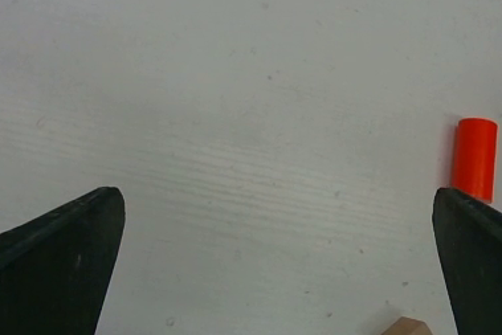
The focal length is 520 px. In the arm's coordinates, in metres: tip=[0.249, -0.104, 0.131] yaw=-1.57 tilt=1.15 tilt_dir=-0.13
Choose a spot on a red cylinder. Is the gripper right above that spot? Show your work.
Red cylinder: at (474, 159)
Where the gripper would land: (208, 255)
Gap right in the image ≈ 0.158 m
Gap up in the image ≈ 0.061 m
Image right, in the arm's axes = (cos(yaw), sin(yaw)) = (cos(-1.57), sin(-1.57)) = (0.001, -1.000)
Image up, in the arm's axes = (-sin(yaw), cos(yaw)) = (1.000, 0.001)
Move = gap right · image right + gap up · image up = 0.158 · (0.001, -1.000) + 0.061 · (1.000, 0.001) = (0.061, -0.158) m
New position = tip + move = (0.249, -0.104) + (0.061, -0.158) = (0.310, -0.262) m
Length of the move = √(0.061² + (-0.158)²) = 0.169 m
Lined up (within 0.02 m)? 0.169 ≥ 0.02, so no
